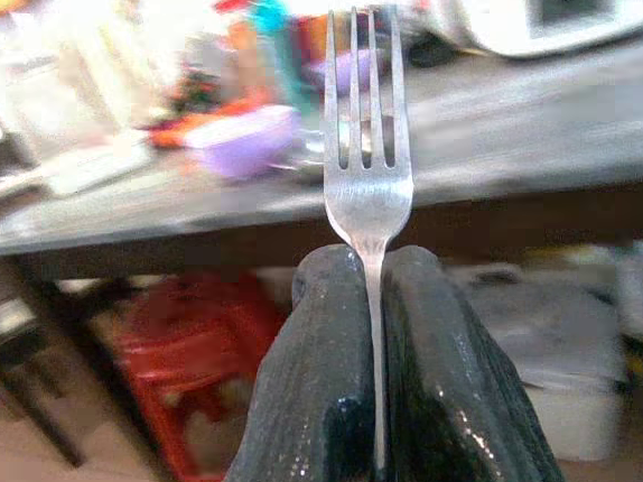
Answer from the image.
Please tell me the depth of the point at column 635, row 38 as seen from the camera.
I'd say 24.4 in.
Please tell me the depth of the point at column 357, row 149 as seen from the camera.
I'd say 4.7 in.
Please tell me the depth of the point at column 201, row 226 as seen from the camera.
I'd say 20.4 in.
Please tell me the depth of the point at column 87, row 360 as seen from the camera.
I'd say 36.2 in.
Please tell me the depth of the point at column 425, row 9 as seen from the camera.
I'd say 35.3 in.
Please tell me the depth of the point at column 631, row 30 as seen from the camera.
I'd say 24.3 in.
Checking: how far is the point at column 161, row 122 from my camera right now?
Estimated at 43.1 in.
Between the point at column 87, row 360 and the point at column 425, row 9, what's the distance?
Best guess: 38.2 in.
